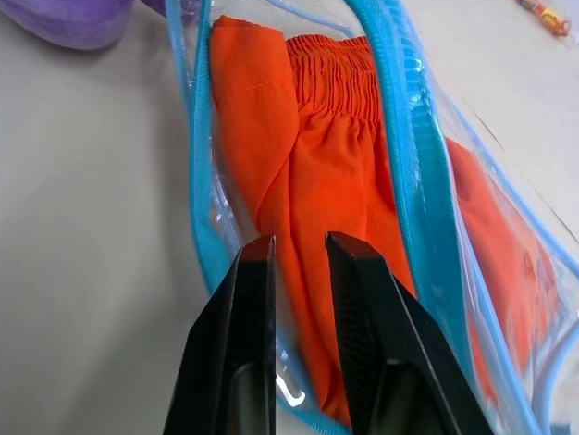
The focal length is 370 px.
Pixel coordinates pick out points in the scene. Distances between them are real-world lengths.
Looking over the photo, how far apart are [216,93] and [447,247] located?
3.85 inches

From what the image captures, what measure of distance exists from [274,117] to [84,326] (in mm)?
95

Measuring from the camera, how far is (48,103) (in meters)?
0.143

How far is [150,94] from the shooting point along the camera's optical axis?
0.544ft

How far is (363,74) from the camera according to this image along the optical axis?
180 mm

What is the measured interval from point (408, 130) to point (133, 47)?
14.1cm

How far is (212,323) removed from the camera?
0.216 ft

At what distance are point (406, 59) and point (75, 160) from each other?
0.404 feet

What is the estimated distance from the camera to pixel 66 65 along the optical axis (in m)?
0.154

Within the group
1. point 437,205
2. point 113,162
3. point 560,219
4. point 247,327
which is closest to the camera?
point 247,327

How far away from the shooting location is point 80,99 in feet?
0.494

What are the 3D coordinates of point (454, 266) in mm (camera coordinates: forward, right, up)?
(100, 45, -13)

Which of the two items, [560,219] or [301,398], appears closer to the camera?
[301,398]

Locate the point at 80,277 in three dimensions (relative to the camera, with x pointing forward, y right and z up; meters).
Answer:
(0.119, -0.070, -0.020)

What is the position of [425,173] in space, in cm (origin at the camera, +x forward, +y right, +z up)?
(10.6, 3.9, 1.3)

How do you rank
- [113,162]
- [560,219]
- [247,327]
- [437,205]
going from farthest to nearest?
[560,219], [113,162], [437,205], [247,327]

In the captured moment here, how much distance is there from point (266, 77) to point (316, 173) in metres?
0.042

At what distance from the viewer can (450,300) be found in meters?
0.099

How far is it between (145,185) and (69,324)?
5.8cm

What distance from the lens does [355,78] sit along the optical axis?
176 millimetres

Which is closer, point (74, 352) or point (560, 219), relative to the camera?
point (74, 352)

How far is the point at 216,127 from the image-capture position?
14.2cm
